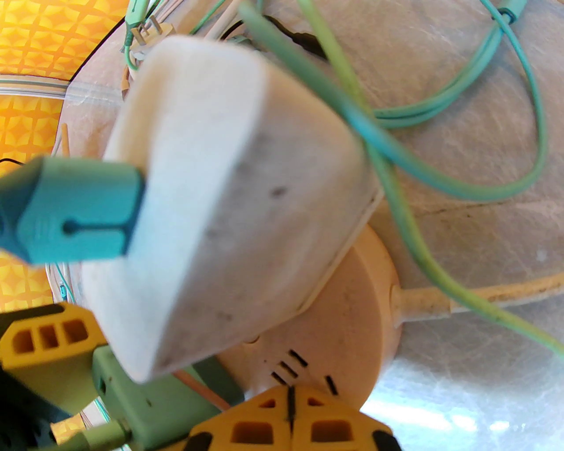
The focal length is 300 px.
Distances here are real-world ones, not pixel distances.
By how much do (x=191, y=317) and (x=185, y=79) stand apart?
0.119 ft

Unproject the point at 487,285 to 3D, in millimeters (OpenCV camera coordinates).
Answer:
(69, 15, 82)

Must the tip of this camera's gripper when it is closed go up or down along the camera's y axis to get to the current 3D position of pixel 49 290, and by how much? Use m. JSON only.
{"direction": "down", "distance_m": 0.054}

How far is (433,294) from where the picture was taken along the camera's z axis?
8.7 cm

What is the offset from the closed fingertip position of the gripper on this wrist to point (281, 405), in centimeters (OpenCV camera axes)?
(-0.3, -0.3, -1.6)

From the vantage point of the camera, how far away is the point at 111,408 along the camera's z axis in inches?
2.88

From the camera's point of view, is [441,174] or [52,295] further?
[52,295]

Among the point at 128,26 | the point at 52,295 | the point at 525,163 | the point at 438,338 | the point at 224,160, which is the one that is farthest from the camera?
the point at 52,295

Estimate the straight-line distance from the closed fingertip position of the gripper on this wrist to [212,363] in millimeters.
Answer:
32

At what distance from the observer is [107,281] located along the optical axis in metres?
0.045

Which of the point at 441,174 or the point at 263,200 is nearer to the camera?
the point at 263,200

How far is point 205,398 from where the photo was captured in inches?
3.32

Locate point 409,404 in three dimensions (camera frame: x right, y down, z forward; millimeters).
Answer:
(50, 65, 98)

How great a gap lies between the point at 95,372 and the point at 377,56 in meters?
0.162

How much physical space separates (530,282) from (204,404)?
0.117m

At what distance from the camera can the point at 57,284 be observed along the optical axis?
1.257ft

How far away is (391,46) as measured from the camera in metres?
0.093

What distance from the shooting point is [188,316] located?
4.4 cm

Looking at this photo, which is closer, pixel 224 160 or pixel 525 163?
pixel 224 160

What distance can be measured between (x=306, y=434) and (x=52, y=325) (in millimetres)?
94

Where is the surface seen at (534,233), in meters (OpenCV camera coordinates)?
(0.084, -0.003, 0.071)

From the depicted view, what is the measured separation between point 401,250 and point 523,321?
55 mm

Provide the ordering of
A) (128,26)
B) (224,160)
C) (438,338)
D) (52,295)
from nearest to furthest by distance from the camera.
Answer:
1. (224,160)
2. (438,338)
3. (128,26)
4. (52,295)

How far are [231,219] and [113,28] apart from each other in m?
0.464

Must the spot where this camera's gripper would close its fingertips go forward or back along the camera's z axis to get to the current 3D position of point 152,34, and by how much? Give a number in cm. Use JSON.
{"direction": "forward", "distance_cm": 4.6}

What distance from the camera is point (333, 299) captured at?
0.264 ft

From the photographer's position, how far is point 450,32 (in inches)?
3.07
